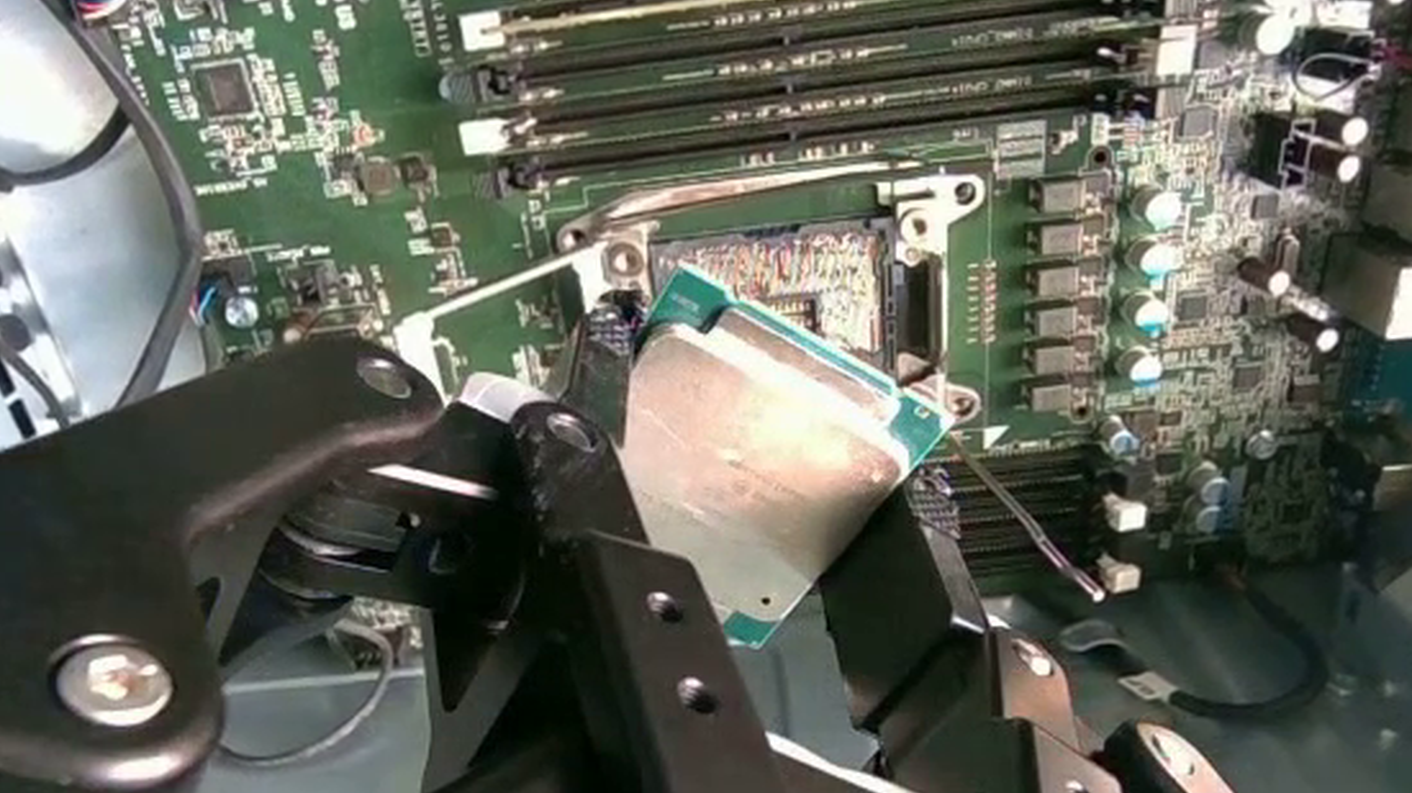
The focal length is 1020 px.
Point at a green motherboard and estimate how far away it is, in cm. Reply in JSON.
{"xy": [948, 132], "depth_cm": 23.4}
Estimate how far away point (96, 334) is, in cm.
27.2
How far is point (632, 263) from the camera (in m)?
0.244
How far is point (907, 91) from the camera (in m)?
0.229
